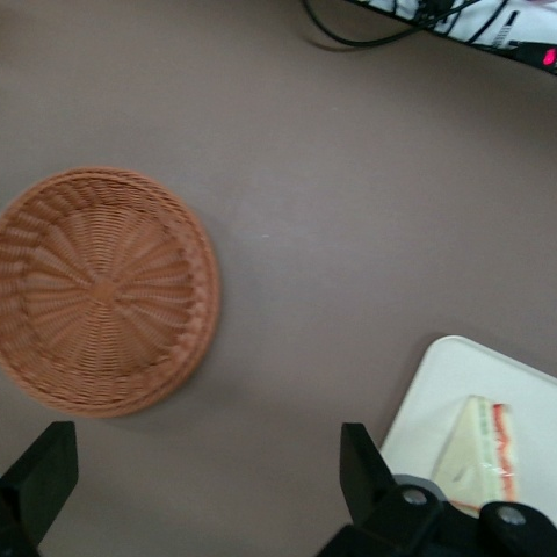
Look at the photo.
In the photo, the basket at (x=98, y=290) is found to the left of the gripper.
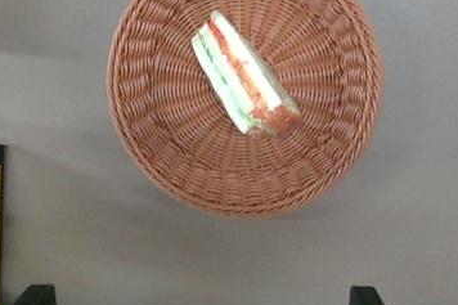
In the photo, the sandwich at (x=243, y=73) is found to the right of the gripper.
